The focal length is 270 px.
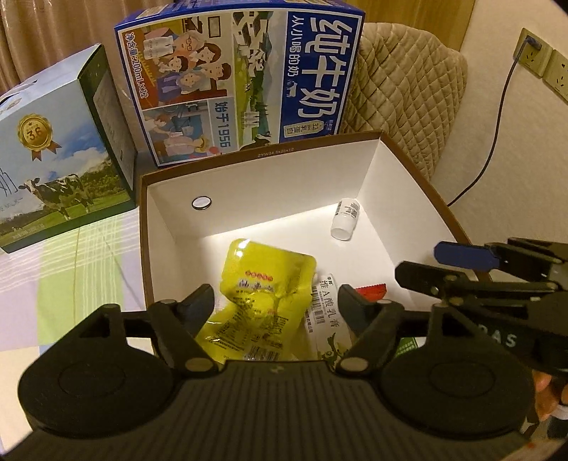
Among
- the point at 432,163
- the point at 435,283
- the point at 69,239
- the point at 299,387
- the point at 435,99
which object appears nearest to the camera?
the point at 299,387

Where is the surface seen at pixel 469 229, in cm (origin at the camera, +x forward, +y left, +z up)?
(61.6, -54.7, -1.2)

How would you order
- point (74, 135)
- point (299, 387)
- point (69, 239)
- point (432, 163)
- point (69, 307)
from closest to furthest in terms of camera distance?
1. point (299, 387)
2. point (74, 135)
3. point (69, 307)
4. point (69, 239)
5. point (432, 163)

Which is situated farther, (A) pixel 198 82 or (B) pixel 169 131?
(B) pixel 169 131

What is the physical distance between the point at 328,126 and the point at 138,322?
35.7cm

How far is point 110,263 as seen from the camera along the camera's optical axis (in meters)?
0.279

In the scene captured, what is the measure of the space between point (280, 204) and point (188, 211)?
4.08 inches

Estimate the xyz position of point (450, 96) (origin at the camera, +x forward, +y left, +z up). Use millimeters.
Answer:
(462, -396, 295)

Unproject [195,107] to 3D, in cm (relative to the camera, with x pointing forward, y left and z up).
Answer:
(29.6, 10.3, 14.6)

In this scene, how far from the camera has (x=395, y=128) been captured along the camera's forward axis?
489 mm

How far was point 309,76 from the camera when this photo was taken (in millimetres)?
289

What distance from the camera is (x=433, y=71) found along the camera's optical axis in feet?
1.337

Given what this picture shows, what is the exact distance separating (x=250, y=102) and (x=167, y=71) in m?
0.112

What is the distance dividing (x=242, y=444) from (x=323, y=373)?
0.092 feet

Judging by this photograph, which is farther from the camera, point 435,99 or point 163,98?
point 435,99

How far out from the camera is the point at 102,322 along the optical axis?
0.243 feet

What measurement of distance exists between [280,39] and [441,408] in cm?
32.1

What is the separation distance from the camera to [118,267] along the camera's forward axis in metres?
0.277

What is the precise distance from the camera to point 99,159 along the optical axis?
0.241 m

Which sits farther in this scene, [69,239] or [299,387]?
[69,239]

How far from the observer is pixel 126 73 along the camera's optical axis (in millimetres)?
229

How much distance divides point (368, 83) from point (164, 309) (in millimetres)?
449

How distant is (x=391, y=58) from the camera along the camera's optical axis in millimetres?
361
